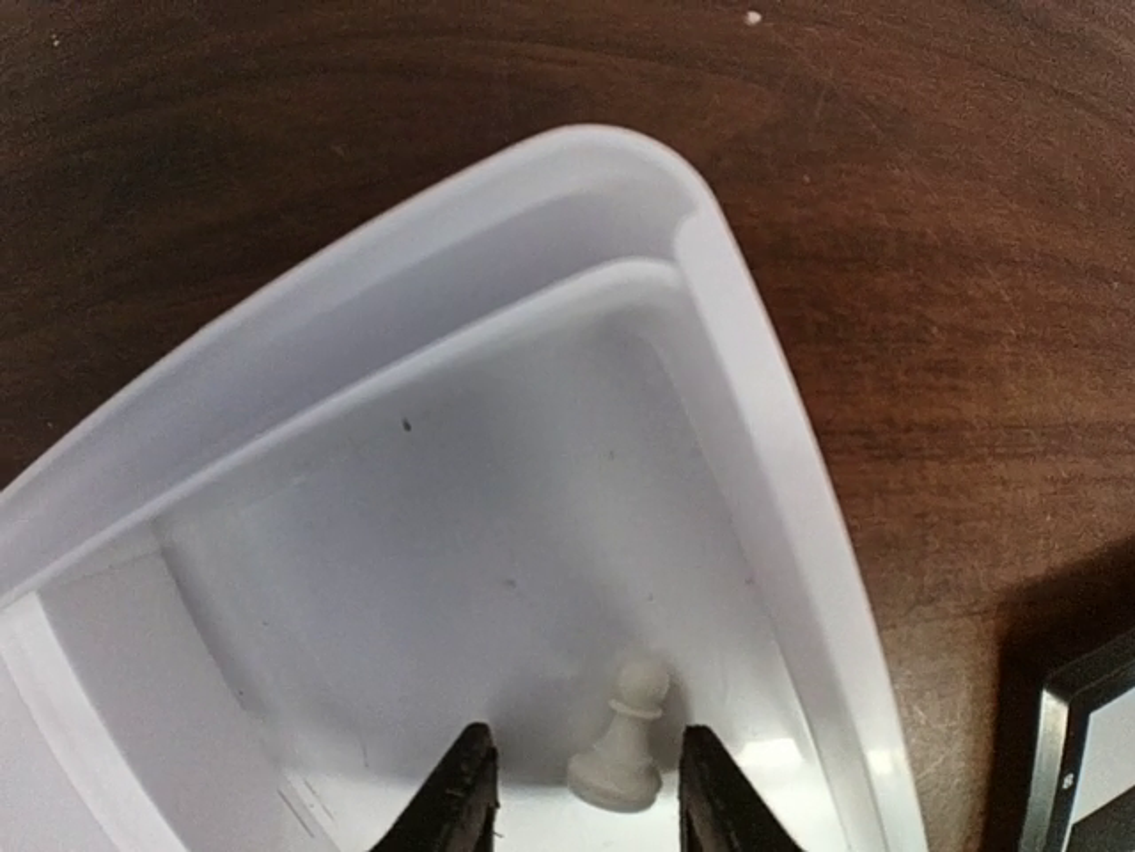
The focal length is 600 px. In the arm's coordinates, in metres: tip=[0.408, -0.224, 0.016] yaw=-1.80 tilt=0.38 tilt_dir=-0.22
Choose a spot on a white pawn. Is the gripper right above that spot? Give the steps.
White pawn: at (616, 776)
Going straight down, the gripper lands at: (589, 752)
Gap right in the picture ≈ 0.005 m
Gap up in the picture ≈ -0.003 m
Picture right, in the arm's axes = (cos(yaw), sin(yaw)) = (cos(-1.80), sin(-1.80)) = (-0.227, -0.974)
Picture up, in the arm's axes = (-sin(yaw), cos(yaw)) = (0.974, -0.227)
Move = gap right * picture right + gap up * picture up = 0.005 * (-0.227, -0.974) + (-0.003) * (0.974, -0.227) = (-0.004, -0.004) m
Target = tip + move = (0.408, -0.224) + (-0.004, -0.004) = (0.404, -0.228) m
Distance to move = sqrt((-0.004)^2 + (-0.004)^2) = 0.006 m
Lined up (within 0.02 m)? 0.006 < 0.02, so yes
